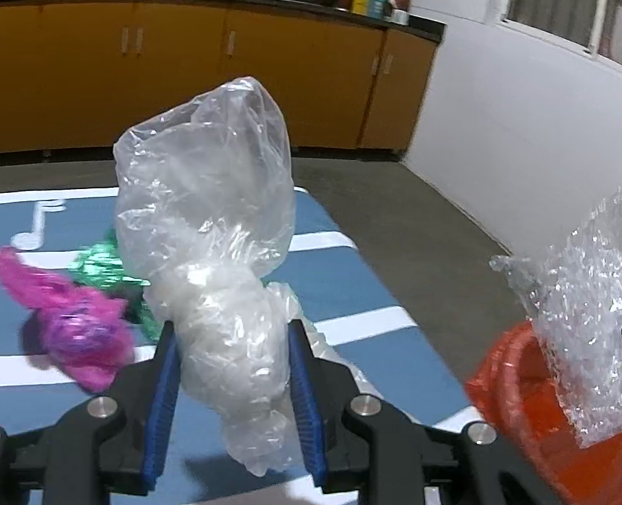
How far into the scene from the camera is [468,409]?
0.306m

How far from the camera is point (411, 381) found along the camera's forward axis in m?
0.318

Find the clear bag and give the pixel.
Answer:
[217, 255]

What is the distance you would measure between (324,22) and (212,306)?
1.804 metres

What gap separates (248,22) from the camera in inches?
56.52

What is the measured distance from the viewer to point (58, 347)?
0.222 m

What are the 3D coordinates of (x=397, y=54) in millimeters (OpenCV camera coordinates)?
(489, -1002, 1823)

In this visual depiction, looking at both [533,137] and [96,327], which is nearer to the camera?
[96,327]

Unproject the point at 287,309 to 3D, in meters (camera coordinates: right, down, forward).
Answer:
(-0.007, 0.017, 0.117)

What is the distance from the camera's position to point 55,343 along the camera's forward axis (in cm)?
22.2

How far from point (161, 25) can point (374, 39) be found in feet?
3.334

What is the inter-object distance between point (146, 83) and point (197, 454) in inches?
61.33

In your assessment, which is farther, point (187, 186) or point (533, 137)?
point (533, 137)

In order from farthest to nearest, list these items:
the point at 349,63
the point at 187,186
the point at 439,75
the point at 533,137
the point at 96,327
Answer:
the point at 439,75, the point at 349,63, the point at 533,137, the point at 96,327, the point at 187,186

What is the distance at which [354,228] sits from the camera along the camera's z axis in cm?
154.3

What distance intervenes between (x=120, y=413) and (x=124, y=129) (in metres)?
1.688

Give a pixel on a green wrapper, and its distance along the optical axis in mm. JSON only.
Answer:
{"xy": [102, 261], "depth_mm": 298}

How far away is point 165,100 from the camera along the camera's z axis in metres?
1.487

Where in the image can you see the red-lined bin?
[579,482]

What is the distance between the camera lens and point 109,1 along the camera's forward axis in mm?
1127

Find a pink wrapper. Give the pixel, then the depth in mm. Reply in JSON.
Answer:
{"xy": [76, 325], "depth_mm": 225}
